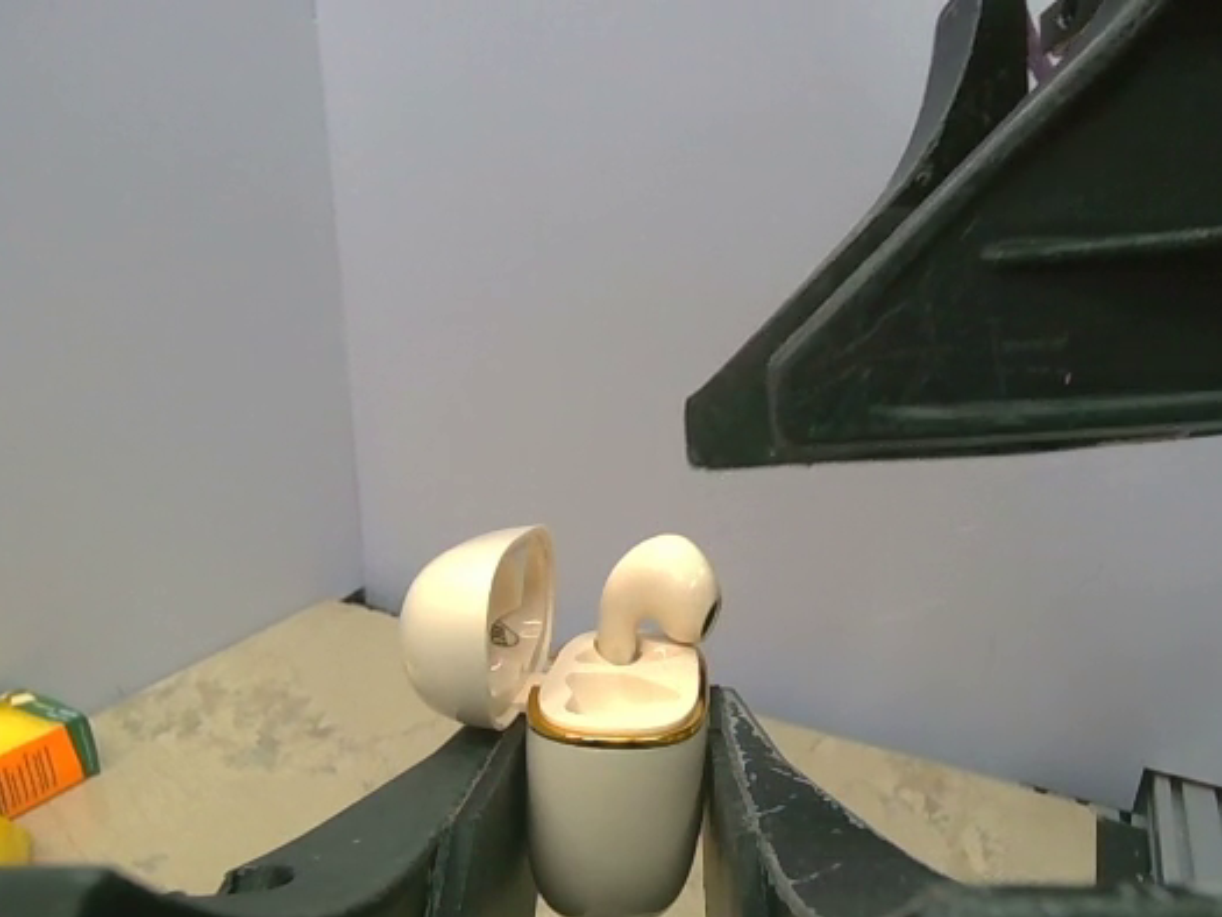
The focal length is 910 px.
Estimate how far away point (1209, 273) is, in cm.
12.3
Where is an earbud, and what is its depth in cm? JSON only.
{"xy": [662, 583], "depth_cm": 13.8}
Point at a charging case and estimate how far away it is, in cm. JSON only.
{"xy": [615, 734], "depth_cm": 10.5}
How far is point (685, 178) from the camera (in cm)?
66.1
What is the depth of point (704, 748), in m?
0.114
